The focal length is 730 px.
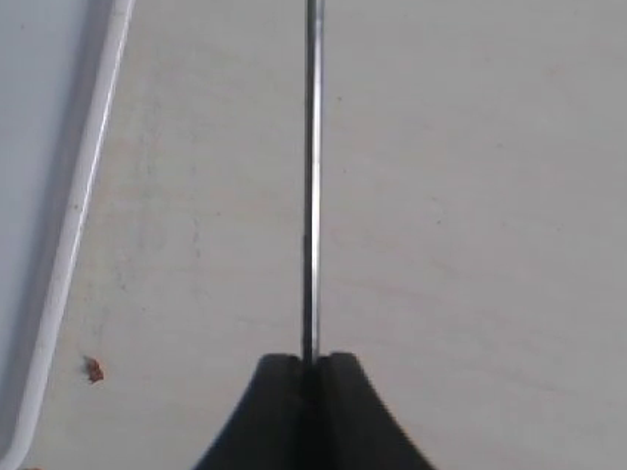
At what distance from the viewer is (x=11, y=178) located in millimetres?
265

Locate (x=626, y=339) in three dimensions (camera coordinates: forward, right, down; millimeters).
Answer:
(245, 103, 34)

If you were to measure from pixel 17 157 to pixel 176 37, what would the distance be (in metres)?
0.073

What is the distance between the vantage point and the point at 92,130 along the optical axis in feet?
0.831

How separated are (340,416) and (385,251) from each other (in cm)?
16.0

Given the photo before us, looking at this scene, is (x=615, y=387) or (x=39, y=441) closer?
(x=615, y=387)

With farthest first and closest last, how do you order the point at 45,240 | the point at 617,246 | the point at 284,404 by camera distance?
the point at 45,240 > the point at 617,246 > the point at 284,404

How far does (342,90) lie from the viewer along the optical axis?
9.80 inches

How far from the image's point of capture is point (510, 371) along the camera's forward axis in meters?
0.251

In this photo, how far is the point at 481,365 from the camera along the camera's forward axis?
9.91 inches

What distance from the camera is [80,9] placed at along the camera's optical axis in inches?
10.09

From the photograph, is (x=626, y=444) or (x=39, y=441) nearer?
(x=626, y=444)

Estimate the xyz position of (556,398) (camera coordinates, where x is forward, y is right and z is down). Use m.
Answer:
(0.250, 0.081, 0.055)

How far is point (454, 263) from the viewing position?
0.819ft

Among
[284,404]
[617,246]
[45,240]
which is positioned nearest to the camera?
[284,404]

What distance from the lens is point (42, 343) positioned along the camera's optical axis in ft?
0.856

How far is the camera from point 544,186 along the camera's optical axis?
0.244m

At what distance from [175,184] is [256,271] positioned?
0.140ft

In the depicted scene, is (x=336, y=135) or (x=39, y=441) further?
(x=39, y=441)

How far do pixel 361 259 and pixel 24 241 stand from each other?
0.404ft

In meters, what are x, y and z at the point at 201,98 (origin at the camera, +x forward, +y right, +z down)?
(0.255, -0.039, -0.048)

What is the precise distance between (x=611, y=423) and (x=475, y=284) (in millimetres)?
63

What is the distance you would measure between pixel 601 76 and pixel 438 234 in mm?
73
